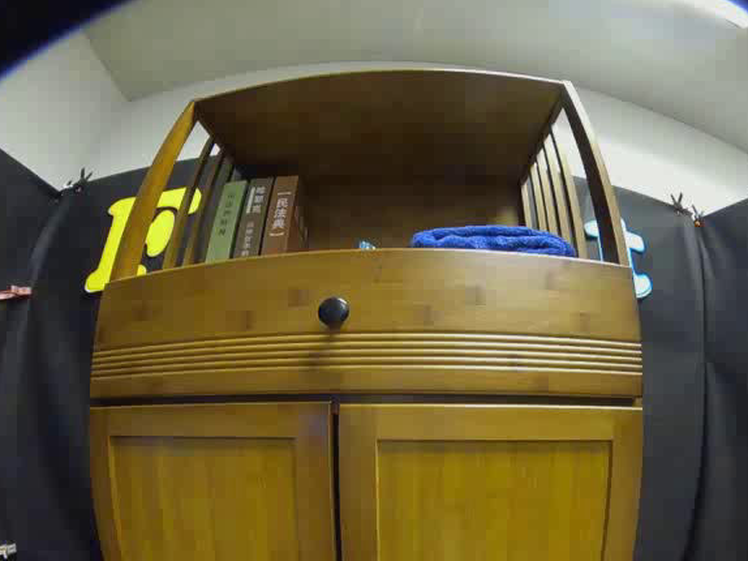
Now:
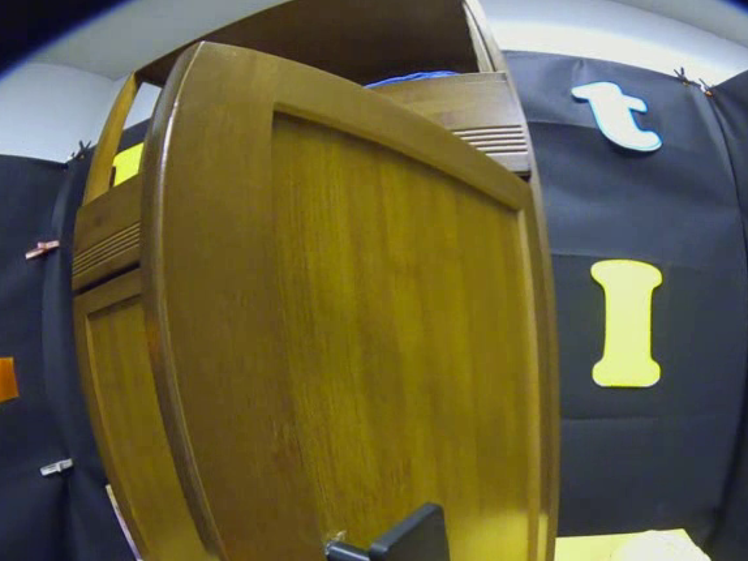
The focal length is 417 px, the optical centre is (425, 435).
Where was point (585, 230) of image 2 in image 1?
hidden
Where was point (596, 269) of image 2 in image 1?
hidden
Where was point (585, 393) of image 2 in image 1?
hidden
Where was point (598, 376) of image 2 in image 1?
hidden
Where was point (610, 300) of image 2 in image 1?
hidden
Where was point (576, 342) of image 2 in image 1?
hidden
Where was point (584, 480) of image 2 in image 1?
out of view
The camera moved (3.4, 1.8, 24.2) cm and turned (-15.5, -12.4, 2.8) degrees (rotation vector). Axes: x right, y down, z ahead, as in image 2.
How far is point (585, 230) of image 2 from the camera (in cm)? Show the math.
Same point in image 1: hidden, so can't triangulate
Depth ≈ 61.7 cm
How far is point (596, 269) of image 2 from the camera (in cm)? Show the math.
Same point in image 1: hidden, so can't triangulate
Depth ≈ 63.8 cm
